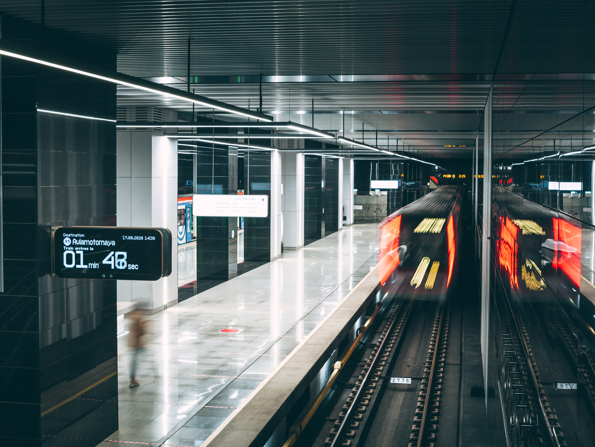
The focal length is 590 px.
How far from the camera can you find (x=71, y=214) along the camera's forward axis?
301 inches

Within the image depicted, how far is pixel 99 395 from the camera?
26.0 ft

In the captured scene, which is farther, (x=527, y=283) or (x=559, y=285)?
(x=527, y=283)

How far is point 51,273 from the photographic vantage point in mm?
7194

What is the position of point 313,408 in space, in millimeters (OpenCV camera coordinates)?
(288, 3224, 10288)

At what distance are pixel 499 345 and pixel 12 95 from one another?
6.66 m

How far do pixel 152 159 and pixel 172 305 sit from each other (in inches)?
156

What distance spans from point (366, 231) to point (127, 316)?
23224 millimetres

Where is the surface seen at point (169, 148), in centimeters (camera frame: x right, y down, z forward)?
(-337, -198, 1570)

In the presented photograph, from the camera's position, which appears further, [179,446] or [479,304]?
[479,304]

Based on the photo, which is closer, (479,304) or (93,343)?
(93,343)

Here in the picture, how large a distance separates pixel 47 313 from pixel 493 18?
5.99m

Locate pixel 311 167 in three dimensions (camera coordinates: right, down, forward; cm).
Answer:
(79, -297, 3131)

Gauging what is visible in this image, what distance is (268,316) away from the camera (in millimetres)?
14533

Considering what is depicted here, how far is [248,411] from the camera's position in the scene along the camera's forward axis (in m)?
8.36

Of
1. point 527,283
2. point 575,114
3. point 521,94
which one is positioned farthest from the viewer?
point 521,94

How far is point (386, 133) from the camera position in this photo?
2127 centimetres

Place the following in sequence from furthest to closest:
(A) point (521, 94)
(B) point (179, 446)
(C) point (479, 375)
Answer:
1. (C) point (479, 375)
2. (B) point (179, 446)
3. (A) point (521, 94)

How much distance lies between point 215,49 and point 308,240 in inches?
937

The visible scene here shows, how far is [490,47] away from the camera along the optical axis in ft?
23.2

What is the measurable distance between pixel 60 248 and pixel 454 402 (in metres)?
7.57

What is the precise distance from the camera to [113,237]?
7.00m

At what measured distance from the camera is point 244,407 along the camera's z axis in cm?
854
